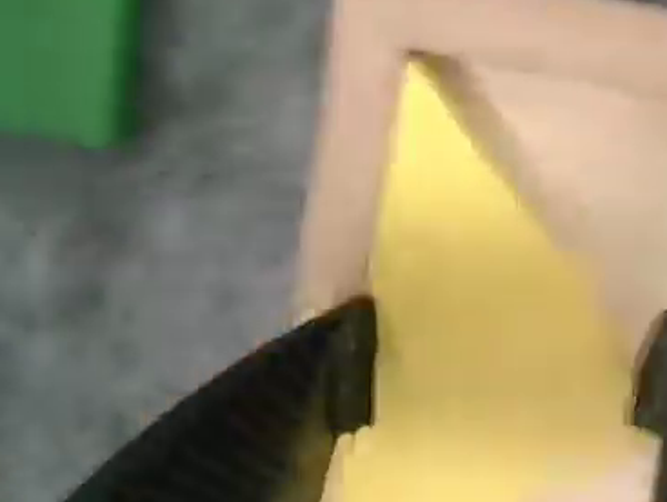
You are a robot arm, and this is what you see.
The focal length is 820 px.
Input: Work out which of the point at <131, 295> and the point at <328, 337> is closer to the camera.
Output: point at <328, 337>
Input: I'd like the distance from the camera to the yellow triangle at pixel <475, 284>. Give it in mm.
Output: 134
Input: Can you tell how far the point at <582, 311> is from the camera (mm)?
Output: 135
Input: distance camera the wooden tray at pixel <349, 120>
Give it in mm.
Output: 124
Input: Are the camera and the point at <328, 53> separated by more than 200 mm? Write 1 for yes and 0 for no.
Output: 0
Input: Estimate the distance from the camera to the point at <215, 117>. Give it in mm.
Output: 135
